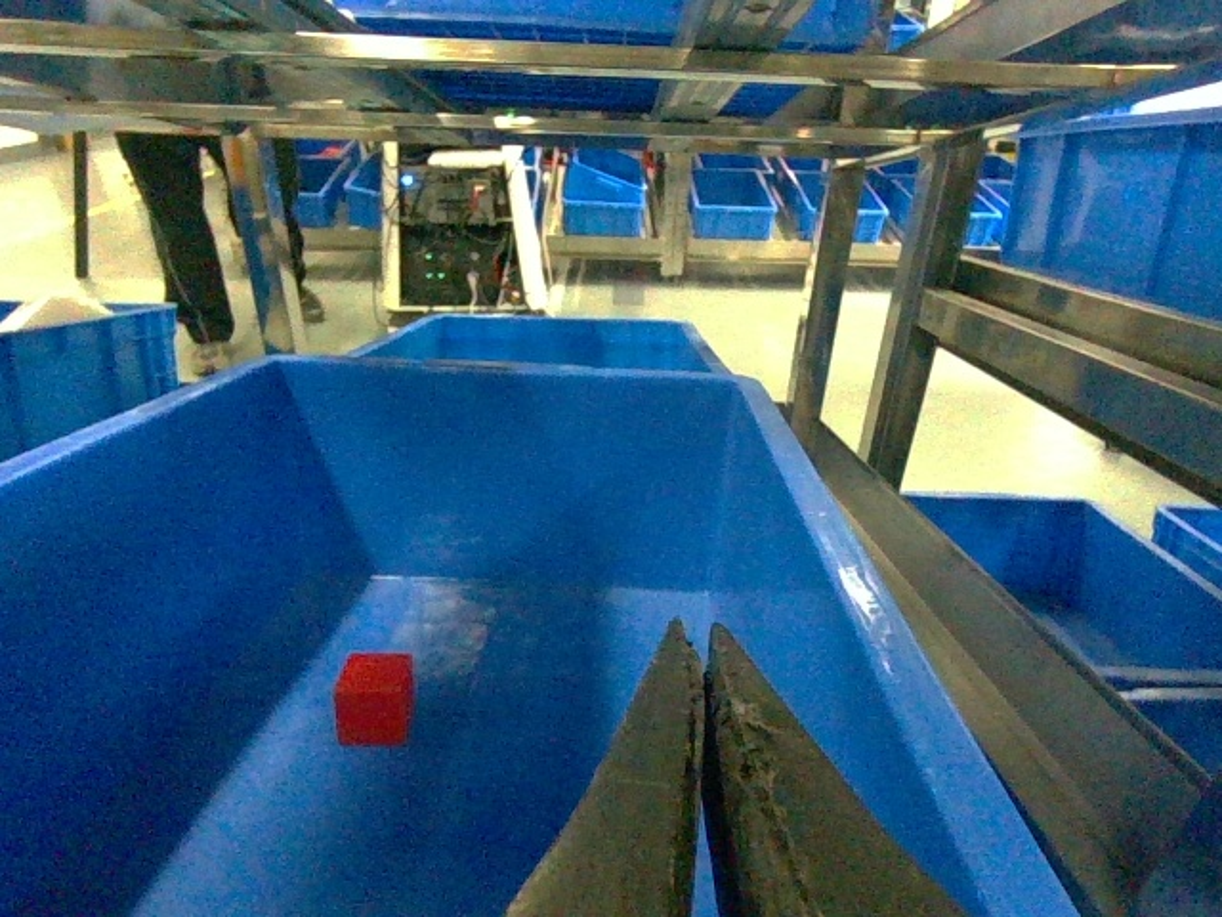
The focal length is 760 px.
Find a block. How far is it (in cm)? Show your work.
Pixel: (375, 688)
Endpoints: (374, 654), (374, 746)
Size in the image = 746 - 654 = 92 px
True size ~ 4.9 cm
Distance = focal length * true size / size in the image = 760 * 4.9 / 92 = 40.5 cm
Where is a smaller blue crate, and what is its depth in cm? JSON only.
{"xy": [69, 377], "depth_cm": 78.8}
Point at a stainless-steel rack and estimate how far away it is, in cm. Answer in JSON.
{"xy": [1127, 367], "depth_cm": 52.1}
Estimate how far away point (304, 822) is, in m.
0.363
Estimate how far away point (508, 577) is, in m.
0.588
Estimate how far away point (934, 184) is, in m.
0.836
